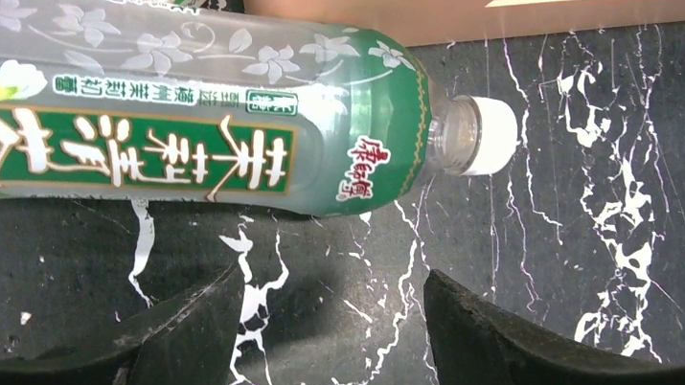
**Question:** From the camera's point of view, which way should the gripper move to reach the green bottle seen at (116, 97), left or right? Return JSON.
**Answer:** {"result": "left"}

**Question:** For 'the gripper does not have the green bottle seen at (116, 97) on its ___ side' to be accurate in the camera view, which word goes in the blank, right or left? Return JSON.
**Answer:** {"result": "right"}

